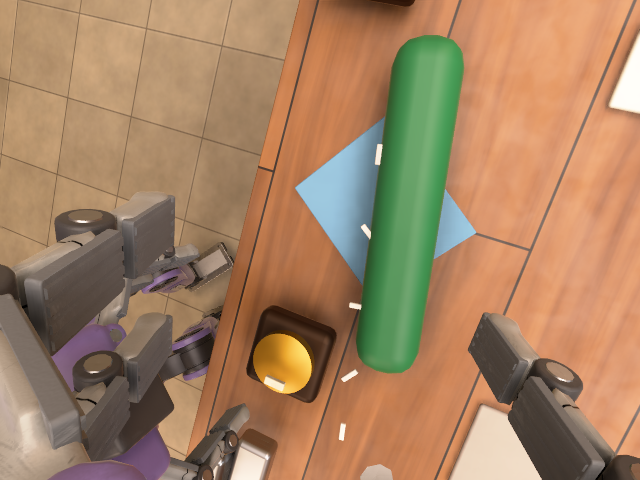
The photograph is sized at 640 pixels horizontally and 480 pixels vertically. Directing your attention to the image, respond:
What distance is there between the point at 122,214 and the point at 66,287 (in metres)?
0.032

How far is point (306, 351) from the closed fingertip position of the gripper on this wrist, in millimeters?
201

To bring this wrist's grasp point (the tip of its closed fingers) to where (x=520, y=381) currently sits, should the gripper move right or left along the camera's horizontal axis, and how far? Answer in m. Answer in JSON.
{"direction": "right", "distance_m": 0.068}

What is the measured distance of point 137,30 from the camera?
1249 mm

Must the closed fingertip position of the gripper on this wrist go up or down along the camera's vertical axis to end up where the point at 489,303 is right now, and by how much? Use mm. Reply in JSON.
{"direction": "down", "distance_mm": 32}

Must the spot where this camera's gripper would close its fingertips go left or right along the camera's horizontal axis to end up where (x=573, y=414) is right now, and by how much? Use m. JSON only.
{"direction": "right", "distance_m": 0.070}

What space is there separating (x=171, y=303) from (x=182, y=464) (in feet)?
3.979

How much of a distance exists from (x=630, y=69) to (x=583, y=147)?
65mm

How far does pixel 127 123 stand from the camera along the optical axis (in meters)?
1.305

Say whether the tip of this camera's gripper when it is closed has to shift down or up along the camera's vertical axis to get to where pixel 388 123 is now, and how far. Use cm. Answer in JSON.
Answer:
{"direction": "up", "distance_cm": 12.6}

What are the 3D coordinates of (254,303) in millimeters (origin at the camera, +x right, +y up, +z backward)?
(-74, -72, -407)

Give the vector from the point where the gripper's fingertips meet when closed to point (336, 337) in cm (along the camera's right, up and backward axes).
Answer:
(1.3, -7.0, -20.7)

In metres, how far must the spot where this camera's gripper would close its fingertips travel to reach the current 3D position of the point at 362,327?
0.190

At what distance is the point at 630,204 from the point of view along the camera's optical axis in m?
0.301

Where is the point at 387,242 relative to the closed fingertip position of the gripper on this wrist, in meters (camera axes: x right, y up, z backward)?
(0.055, 0.026, -0.156)

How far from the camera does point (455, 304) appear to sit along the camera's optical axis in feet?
1.144

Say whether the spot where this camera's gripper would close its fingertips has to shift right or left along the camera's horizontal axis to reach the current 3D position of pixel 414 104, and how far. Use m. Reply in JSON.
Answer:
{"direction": "right", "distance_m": 0.073}

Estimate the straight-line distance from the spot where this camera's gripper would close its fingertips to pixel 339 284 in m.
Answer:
0.227

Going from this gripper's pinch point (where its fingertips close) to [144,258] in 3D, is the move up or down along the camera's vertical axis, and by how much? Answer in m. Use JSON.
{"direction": "up", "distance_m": 0.022}

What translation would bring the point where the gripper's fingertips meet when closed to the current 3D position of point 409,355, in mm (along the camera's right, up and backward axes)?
(77, -75, -169)
